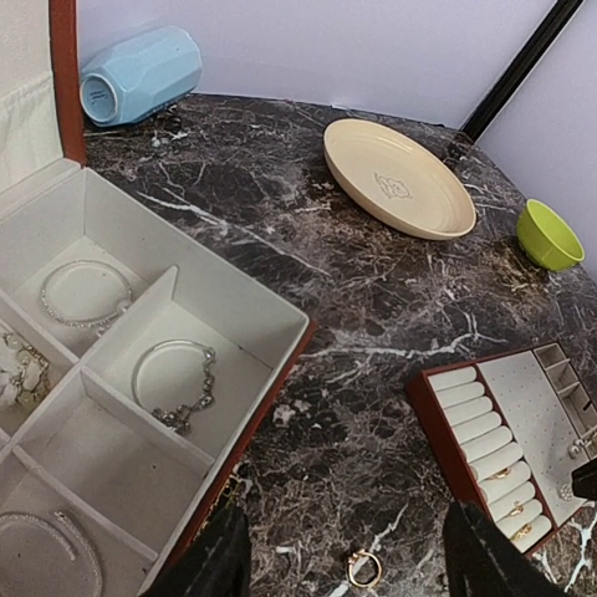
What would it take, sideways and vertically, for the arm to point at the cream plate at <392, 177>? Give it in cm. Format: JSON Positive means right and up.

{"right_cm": 5.8, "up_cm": 2.1}

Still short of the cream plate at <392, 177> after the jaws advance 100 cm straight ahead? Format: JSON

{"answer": false}

